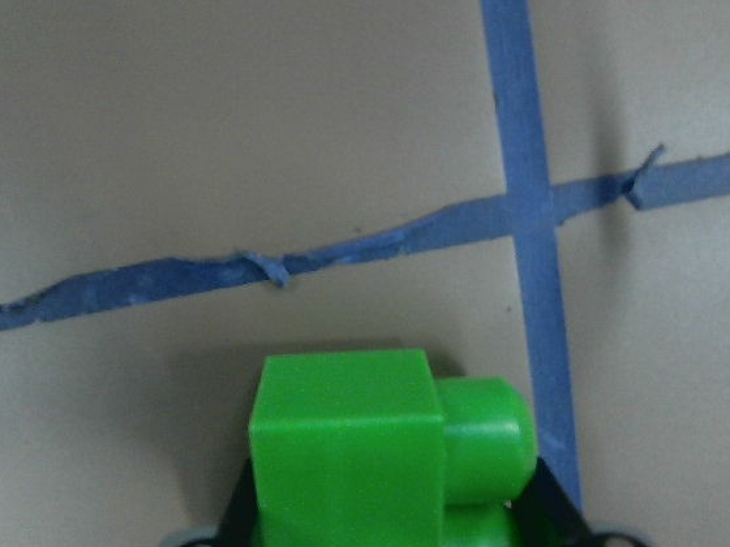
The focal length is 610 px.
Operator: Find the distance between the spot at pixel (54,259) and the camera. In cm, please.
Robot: 14.3
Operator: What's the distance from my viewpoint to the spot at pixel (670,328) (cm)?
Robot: 15.2
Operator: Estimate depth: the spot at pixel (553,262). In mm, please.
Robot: 146
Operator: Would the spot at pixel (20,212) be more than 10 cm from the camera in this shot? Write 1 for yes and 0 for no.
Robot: 1
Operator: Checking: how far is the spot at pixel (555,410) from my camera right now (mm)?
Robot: 157
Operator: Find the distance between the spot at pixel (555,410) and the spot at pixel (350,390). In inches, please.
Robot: 2.3
